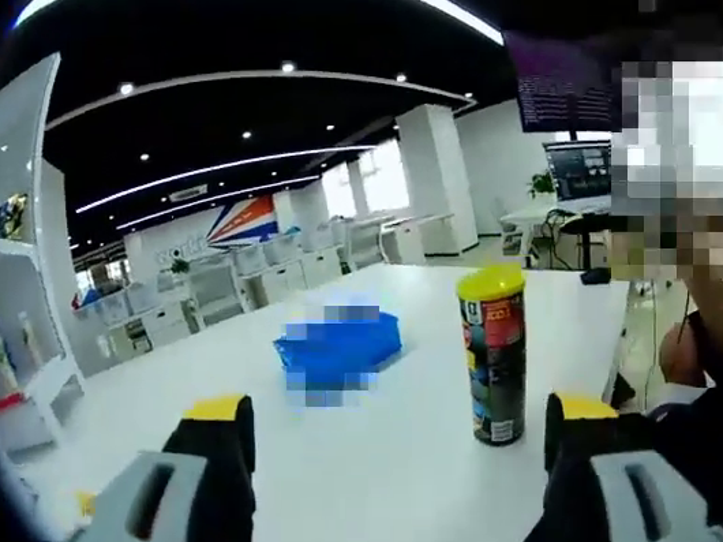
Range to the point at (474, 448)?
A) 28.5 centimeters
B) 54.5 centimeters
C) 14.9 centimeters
A
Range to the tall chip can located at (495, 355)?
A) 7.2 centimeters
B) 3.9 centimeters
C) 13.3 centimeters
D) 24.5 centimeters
D
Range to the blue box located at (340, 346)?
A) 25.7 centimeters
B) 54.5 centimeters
B
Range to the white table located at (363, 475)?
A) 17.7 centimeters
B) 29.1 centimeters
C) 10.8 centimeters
B
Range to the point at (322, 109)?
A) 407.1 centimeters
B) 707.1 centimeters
A
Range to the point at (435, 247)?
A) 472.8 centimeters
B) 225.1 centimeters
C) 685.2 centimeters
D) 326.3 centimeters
A
